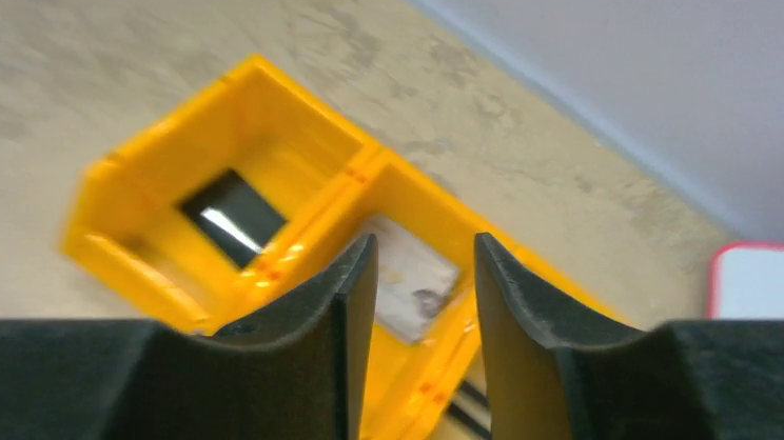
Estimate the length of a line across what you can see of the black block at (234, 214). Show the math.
Actual size ≈ 5.0 cm
Edges: (210, 238), (257, 192)
Size in pixels = √((257 - 210)² + (238 - 192)²) = 66 px
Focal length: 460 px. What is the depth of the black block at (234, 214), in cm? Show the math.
Distance = focal length × actual size / size in pixels = 460 × 5.0 / 66 = 34.8 cm
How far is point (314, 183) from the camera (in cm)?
38.7
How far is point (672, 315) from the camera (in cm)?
43.9
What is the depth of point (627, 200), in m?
0.492
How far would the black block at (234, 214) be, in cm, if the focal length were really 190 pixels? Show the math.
Distance = focal length × actual size / size in pixels = 190 × 5.0 / 66 = 14.4 cm
